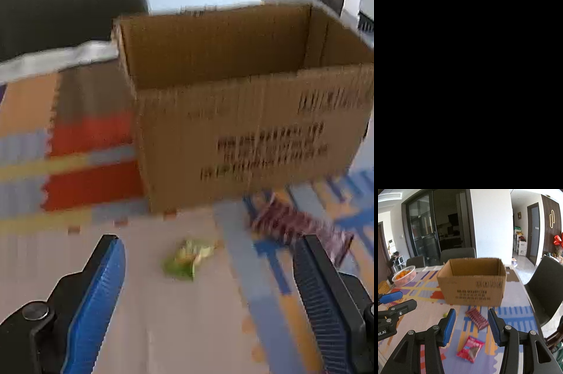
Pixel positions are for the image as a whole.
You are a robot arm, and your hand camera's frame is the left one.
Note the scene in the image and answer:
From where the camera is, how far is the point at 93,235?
1.154 feet

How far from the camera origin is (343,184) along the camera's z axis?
1.243 feet

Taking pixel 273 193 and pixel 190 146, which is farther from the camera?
pixel 273 193

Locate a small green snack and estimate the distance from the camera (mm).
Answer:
(190, 257), 314 mm

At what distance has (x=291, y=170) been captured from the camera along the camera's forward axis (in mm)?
357

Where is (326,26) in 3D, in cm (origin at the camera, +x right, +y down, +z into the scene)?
(15.6, -17.9, 35.4)

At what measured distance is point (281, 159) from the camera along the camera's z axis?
336mm

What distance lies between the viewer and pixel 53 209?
0.375 m

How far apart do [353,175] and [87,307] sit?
37.4 centimetres

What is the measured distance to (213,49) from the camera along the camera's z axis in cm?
38.6

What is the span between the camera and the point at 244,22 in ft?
1.202

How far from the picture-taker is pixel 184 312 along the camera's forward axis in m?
0.295

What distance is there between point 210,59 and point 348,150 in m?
0.186

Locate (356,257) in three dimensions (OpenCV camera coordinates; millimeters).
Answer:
(162, 71, 317)

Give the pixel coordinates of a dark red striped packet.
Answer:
[295,224]

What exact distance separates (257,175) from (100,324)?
27.6 centimetres

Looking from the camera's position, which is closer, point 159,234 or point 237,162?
point 237,162

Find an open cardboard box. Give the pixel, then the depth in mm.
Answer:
(248, 98), 269 mm

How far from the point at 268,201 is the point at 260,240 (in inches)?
1.96

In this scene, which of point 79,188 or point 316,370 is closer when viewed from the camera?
point 316,370
